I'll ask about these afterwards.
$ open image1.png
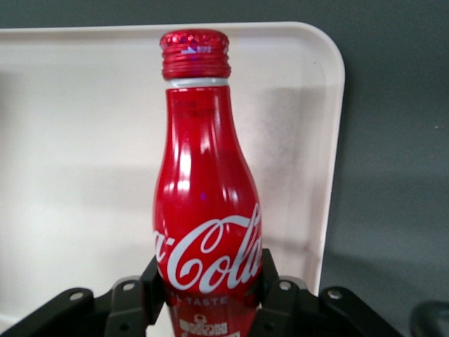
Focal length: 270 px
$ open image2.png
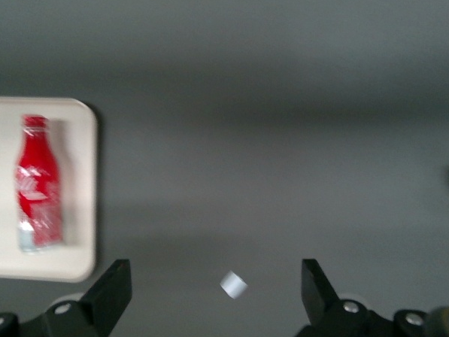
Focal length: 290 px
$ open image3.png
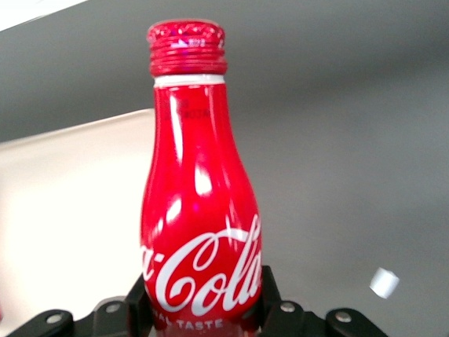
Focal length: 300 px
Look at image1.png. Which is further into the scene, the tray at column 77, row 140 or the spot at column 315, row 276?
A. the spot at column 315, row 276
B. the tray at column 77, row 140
B. the tray at column 77, row 140
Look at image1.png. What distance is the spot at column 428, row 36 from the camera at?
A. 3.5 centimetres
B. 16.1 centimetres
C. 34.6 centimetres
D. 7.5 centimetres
B. 16.1 centimetres
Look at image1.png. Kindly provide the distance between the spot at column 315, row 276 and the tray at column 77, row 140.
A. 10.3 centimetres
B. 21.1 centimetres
B. 21.1 centimetres
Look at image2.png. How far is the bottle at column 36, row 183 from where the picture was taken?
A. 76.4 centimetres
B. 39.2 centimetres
B. 39.2 centimetres
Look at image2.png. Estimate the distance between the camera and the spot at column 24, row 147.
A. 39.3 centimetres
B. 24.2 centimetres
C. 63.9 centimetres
A. 39.3 centimetres
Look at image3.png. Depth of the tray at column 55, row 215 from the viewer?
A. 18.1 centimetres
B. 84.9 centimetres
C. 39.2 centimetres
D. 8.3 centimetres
C. 39.2 centimetres
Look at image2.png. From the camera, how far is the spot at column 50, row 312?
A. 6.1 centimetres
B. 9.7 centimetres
B. 9.7 centimetres
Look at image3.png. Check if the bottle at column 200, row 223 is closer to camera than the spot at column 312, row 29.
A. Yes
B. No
A. Yes
